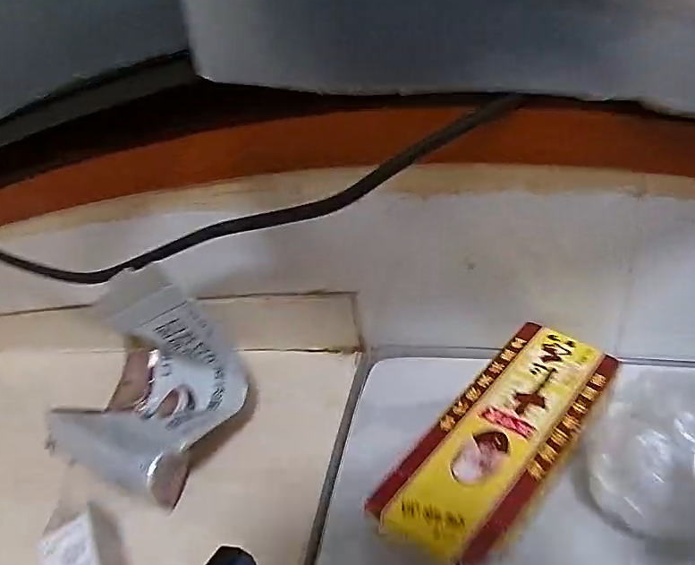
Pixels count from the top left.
which is deeper point 102,392 or point 618,264 Point 102,392
In this picture, how far from the camera is point 157,195 in cm? No need to be exact. Don't use digits. Twenty-nine centimetres
Tell me which of point 64,545 and point 144,355 is more distant from the lens. Point 144,355
Point 29,252 vs point 340,560: how much deeper into the scene is the first in cm? No need to be exact. Don't use digits. Twelve centimetres
Work out how far point 340,560 is from point 102,392. Give it in cm. No need to be exact. Don't use digits. Twenty-two centimetres
